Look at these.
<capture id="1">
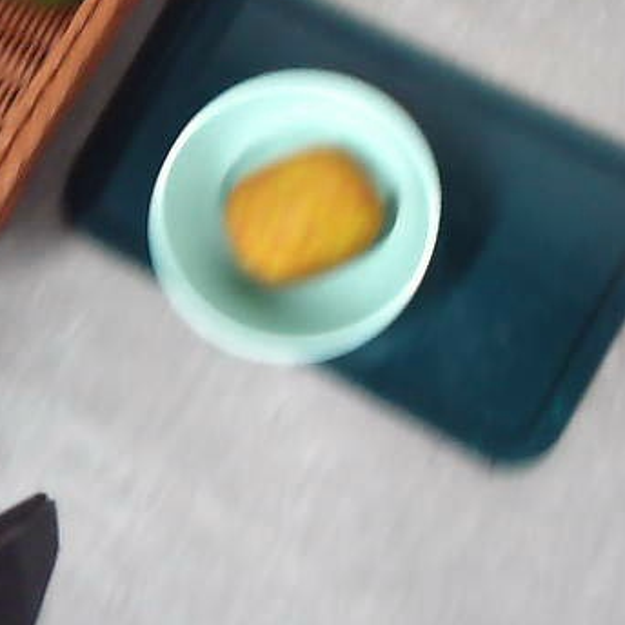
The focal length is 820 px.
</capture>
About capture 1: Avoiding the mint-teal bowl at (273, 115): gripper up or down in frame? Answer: down
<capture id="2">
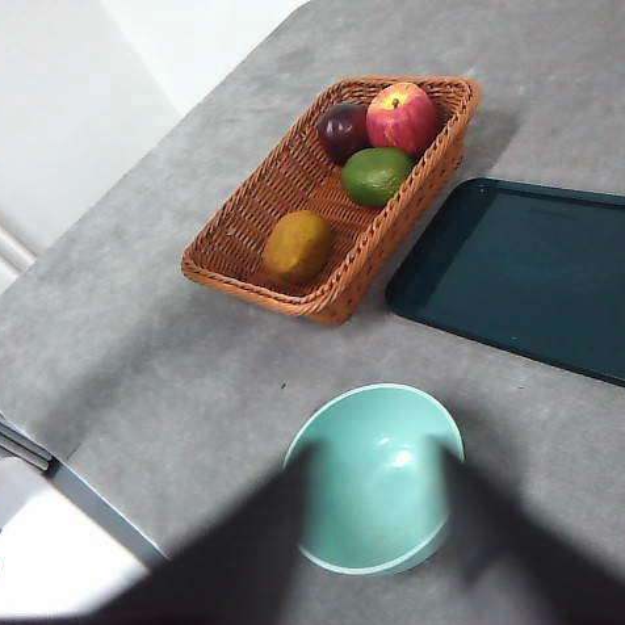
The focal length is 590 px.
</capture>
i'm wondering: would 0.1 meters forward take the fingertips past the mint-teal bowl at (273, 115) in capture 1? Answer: nope
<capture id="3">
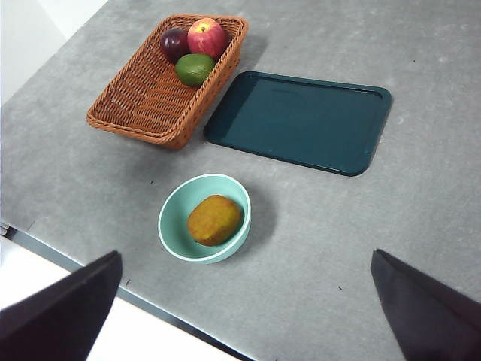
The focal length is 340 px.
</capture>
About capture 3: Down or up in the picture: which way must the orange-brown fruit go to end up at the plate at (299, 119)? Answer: up
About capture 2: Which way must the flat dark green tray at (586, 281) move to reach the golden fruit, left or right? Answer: left
